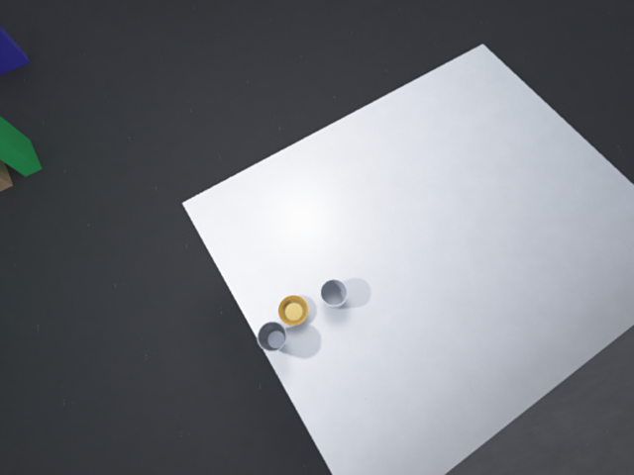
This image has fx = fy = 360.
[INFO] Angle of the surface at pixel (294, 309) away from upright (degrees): 89
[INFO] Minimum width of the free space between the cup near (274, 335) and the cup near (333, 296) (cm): 12
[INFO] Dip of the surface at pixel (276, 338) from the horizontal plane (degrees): 1
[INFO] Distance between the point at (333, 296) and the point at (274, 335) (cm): 20
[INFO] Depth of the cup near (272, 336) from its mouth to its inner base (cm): 10
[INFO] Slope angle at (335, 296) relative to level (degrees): 0
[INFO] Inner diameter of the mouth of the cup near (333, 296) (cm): 7
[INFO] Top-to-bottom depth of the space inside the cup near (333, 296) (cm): 6
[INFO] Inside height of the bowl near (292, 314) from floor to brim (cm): 3
